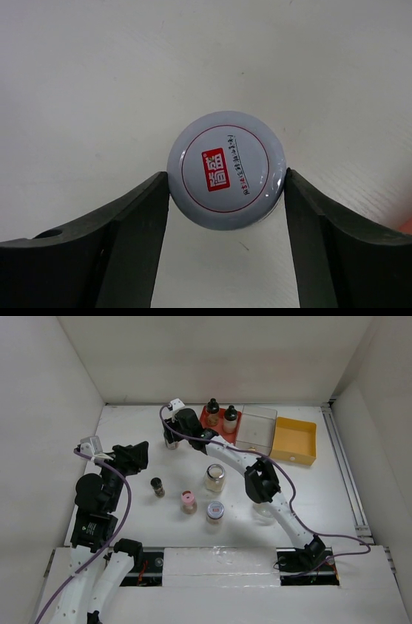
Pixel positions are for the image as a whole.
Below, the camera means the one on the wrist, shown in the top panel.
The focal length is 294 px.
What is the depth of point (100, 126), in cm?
26.2
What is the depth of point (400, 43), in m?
0.248
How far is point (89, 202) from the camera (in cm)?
24.6
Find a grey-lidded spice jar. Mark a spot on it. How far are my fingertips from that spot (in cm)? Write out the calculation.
Where the fingertips would meet: at (228, 177), depth ≈ 14.9 cm
Grey-lidded spice jar: at (226, 169), depth ≈ 14.1 cm
Forward = object depth - fingertip depth = 14.1 - 14.9 = -0.8 cm
Right of the fingertips ≈ 0.0 cm
Down from the fingertips ≈ -0.5 cm
Total distance = sqrt(forward^2 + right^2 + down^2) = sqrt((-0.8)^2 + 0.0^2 + (-0.5)^2) = 0.9 cm
